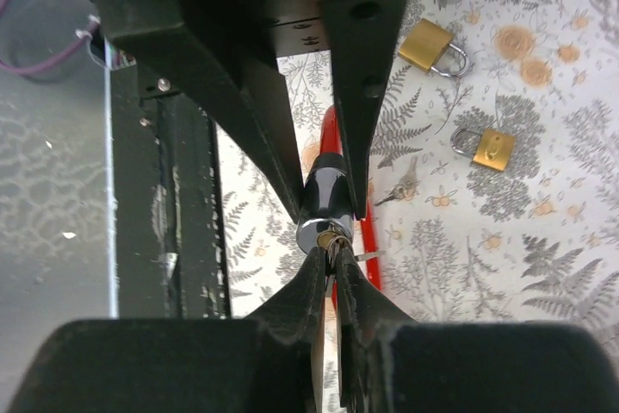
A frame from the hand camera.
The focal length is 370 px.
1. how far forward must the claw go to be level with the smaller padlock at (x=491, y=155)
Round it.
19 cm
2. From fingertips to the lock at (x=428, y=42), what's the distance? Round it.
32 cm
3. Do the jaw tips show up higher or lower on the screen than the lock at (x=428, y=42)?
lower
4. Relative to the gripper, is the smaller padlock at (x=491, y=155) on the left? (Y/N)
N
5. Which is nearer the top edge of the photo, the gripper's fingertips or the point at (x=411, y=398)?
the gripper's fingertips
